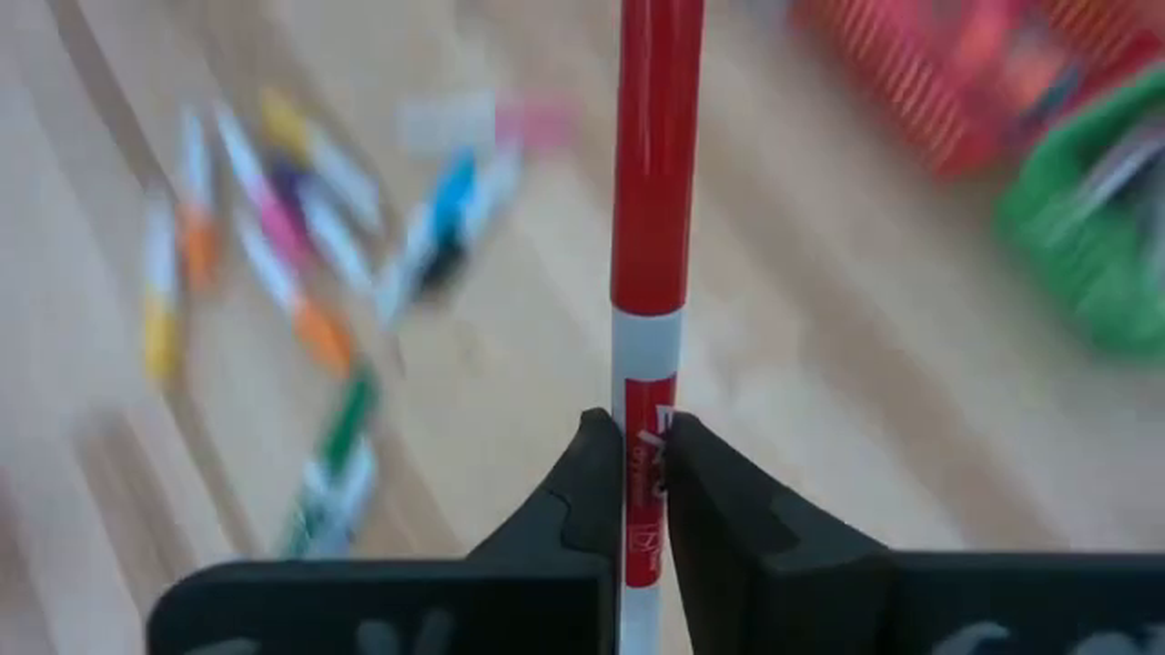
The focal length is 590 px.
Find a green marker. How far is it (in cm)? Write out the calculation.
Pixel: (337, 490)
Edge pixels: (315, 456), (376, 477)
Span in pixels = √((376 - 315)² + (477 - 456)²) = 65 px
Real span ≈ 2.9 cm
Distance from the camera = focal length · real span / span in pixels = 590 · 2.9 / 65 = 26.3 cm
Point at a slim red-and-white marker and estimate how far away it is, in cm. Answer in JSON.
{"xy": [658, 281], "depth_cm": 8.3}
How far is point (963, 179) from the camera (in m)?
0.297
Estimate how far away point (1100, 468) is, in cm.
25.8
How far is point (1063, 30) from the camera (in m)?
0.293
